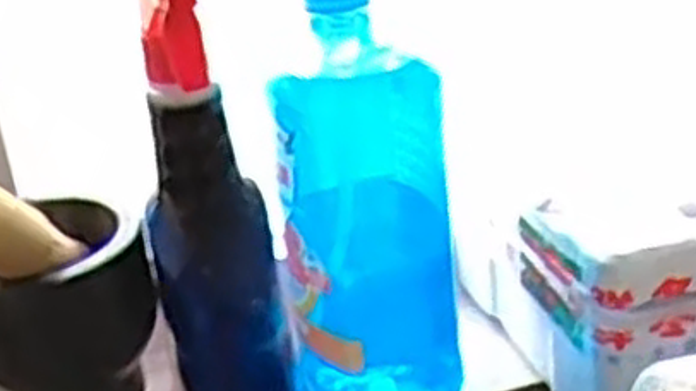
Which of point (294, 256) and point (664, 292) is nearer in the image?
point (664, 292)

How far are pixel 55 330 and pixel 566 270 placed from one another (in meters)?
0.257

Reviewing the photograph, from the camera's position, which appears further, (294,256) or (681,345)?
(294,256)

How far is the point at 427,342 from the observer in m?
0.648

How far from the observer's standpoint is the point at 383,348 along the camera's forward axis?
0.643m

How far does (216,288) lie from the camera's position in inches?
22.29

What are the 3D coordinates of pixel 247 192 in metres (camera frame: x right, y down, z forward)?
(-0.052, -0.001, 0.602)

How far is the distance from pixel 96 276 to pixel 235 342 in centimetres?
7.7

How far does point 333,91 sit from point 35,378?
21.4cm

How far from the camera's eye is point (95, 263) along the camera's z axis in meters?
0.572

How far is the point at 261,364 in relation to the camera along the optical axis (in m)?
0.578

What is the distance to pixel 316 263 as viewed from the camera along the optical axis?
0.600m

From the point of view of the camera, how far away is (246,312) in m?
0.571

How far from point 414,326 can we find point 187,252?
0.146 m

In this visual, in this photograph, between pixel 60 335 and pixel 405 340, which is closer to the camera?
pixel 60 335

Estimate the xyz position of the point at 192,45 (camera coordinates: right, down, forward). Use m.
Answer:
(-0.069, -0.066, 0.511)

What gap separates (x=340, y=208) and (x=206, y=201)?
97 millimetres

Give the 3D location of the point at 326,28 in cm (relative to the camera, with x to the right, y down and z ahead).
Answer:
(-1.1, -8.4, 57.9)

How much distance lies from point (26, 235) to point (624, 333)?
11.13 inches

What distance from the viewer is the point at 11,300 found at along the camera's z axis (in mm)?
559

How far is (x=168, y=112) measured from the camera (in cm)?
55.3
